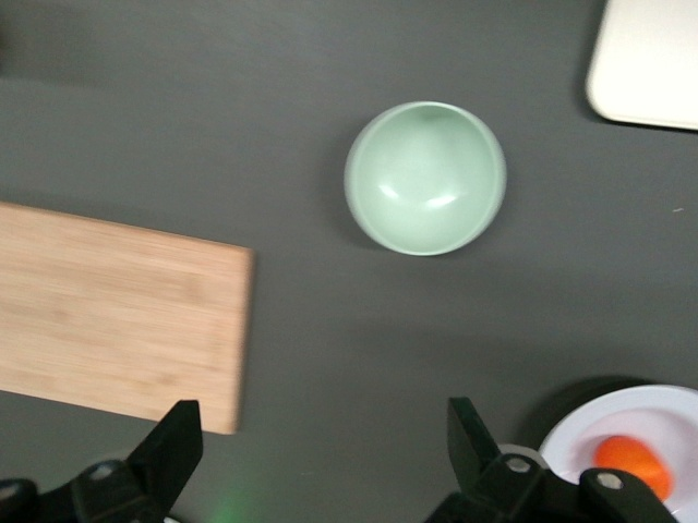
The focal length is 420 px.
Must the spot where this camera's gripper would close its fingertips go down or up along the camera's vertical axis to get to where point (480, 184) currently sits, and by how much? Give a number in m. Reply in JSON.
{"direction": "up", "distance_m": 0.137}

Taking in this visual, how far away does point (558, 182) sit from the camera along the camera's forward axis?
41.7 centimetres

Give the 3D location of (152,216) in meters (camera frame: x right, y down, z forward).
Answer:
(-0.218, -0.054, 0.458)

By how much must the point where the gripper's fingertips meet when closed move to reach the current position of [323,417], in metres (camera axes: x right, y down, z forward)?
(-0.025, 0.123, 0.351)

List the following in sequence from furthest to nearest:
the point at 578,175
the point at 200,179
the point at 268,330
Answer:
1. the point at 268,330
2. the point at 200,179
3. the point at 578,175

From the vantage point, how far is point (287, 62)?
1.330 feet

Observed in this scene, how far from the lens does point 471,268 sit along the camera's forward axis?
1.472ft

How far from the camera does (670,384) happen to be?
46.9cm

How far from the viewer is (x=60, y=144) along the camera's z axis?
44.3 centimetres

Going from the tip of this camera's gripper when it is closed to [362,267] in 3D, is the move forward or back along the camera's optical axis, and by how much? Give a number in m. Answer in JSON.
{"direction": "forward", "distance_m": 0.294}

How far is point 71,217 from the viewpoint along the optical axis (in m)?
0.46

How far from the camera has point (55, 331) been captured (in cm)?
49.6

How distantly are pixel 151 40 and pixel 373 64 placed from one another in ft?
0.72

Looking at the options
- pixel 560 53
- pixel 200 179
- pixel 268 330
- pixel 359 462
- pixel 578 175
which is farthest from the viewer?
pixel 359 462

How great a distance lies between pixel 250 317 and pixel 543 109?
0.37m

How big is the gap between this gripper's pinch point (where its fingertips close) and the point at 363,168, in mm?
279

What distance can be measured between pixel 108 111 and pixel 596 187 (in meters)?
0.50

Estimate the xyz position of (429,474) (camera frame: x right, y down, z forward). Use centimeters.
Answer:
(9.7, 26.2, 52.7)

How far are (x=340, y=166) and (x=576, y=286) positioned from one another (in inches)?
10.95

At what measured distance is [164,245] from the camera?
453mm

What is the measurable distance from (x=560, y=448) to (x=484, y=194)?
11.96 inches

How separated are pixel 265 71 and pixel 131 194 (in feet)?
0.64

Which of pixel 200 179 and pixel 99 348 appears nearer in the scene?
pixel 200 179

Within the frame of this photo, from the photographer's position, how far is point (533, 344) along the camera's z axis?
0.47 meters

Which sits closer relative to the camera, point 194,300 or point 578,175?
point 578,175

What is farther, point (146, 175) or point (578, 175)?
point (146, 175)

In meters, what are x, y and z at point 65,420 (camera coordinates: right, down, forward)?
(-0.372, 0.200, 0.544)
